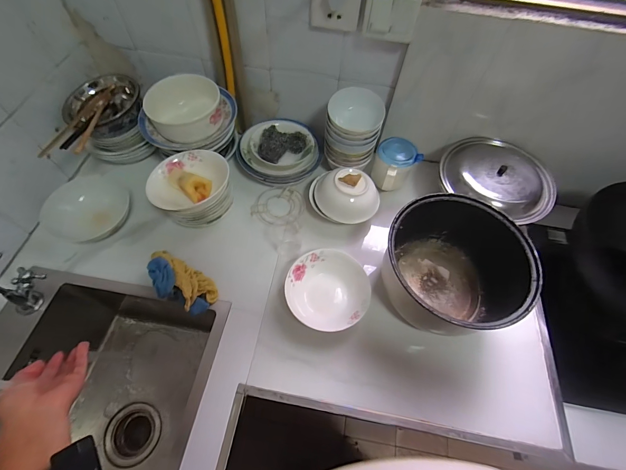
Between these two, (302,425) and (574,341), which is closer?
(574,341)

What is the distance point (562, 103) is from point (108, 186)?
0.942 meters

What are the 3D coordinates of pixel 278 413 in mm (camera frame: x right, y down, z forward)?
(-141, 739, 1281)

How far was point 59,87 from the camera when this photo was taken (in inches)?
25.52

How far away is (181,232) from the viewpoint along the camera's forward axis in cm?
67.9

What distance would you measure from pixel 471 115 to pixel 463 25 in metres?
0.196

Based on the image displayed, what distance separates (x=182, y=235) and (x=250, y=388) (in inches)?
14.03

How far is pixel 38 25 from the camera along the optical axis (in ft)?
1.881

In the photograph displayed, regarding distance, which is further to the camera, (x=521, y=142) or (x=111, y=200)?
(x=521, y=142)

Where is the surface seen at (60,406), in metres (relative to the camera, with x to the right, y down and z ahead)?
(-0.289, 0.197, 0.354)

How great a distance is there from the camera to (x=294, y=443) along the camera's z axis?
1.244 metres

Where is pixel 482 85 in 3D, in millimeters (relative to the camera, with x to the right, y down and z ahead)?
(334, -295, 609)

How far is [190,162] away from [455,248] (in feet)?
1.867

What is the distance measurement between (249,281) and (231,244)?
102 millimetres

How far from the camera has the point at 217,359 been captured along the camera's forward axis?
1.745ft

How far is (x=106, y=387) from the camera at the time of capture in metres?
0.674

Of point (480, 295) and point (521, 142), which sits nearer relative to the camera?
point (480, 295)

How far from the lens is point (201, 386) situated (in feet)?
1.670

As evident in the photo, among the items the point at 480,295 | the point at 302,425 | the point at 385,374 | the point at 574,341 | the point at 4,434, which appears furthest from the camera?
the point at 302,425

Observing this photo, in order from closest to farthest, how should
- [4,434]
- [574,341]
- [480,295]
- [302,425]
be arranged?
[4,434] < [480,295] < [574,341] < [302,425]

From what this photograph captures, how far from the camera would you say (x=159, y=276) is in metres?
0.547

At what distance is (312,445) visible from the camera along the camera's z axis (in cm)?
123.1

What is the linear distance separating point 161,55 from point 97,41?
15.1 cm
